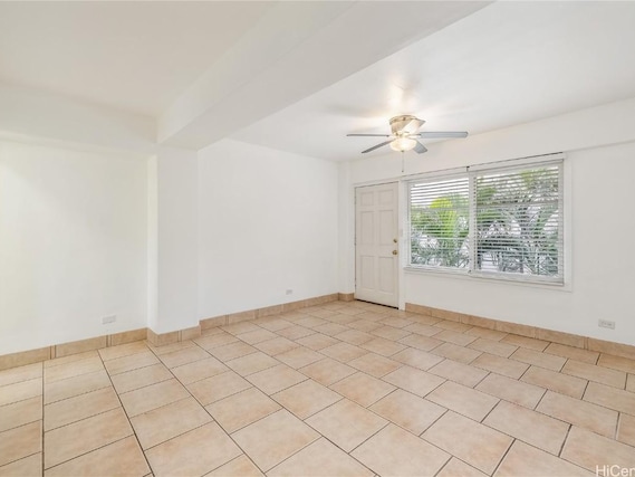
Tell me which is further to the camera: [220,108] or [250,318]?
[250,318]

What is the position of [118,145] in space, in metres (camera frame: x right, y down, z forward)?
(-2.05, -0.96, 3.37)

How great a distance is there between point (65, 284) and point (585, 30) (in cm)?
494

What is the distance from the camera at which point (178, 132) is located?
124 inches

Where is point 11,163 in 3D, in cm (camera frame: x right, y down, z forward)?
(-290, -71, 313)

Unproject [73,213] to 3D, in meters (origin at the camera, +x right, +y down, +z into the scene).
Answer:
(-2.57, -0.26, 3.44)

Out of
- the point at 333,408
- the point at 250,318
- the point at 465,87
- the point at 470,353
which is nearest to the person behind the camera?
the point at 333,408

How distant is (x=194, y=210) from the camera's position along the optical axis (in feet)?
12.7

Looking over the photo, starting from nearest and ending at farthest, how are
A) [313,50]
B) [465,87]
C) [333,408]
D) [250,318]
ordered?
1. [313,50]
2. [333,408]
3. [465,87]
4. [250,318]

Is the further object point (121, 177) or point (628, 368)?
point (121, 177)

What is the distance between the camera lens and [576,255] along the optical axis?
3382 mm

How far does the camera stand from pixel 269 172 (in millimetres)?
4844

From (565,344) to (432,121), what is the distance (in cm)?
293

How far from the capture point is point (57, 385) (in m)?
2.74

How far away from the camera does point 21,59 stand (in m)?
2.43

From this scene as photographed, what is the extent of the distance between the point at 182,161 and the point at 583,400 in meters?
4.46

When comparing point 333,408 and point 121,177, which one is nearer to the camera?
point 333,408

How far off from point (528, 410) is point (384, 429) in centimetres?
109

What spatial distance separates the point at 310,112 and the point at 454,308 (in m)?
3.28

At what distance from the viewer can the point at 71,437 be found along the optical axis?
2.06 meters

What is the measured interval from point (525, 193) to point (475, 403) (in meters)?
2.70

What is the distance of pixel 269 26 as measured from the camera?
1.90 metres

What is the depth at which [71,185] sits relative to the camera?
3.43 metres
